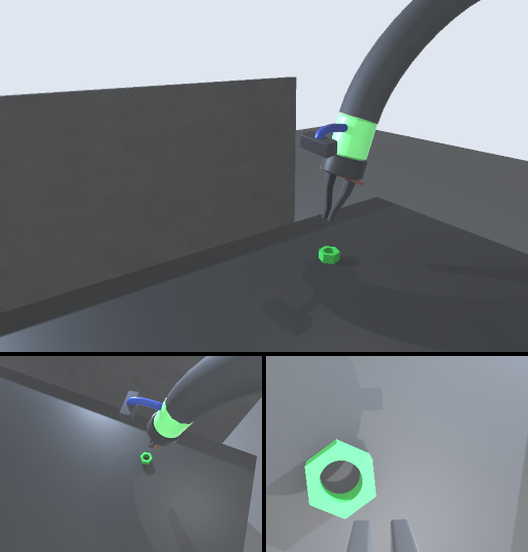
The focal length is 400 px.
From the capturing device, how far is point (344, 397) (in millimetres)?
202

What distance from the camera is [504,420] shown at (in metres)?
0.218

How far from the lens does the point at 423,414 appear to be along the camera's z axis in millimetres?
210

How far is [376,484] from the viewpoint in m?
0.212

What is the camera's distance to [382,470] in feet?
0.693

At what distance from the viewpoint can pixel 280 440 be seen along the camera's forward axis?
0.657ft

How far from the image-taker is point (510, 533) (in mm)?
229

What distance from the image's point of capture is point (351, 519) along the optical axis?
213 millimetres

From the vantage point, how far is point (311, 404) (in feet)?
0.656
